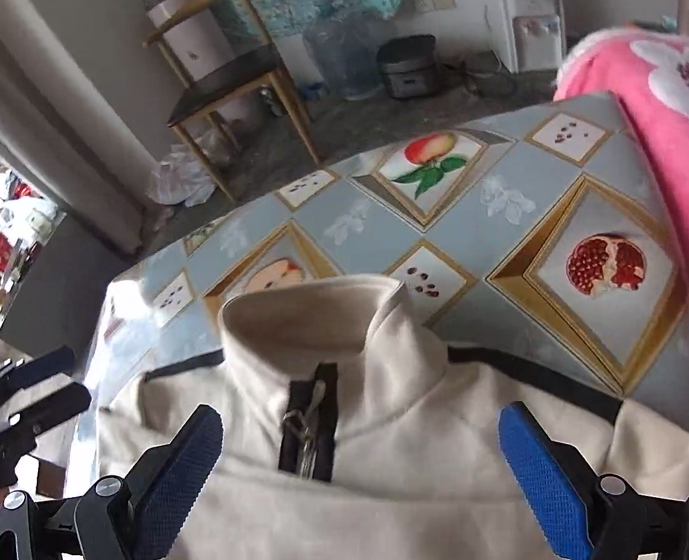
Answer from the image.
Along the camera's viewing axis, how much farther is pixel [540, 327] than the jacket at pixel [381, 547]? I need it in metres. 0.051 metres
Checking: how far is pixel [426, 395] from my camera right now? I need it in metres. 0.205 metres
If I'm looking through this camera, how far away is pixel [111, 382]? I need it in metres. 0.341 metres
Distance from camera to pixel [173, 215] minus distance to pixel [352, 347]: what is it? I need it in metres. 1.217 metres
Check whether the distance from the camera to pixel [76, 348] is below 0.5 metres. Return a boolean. False
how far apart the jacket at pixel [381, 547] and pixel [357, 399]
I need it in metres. 0.092 metres
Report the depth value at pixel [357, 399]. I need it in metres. 0.219 metres
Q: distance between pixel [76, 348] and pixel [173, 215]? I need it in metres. 0.694 metres
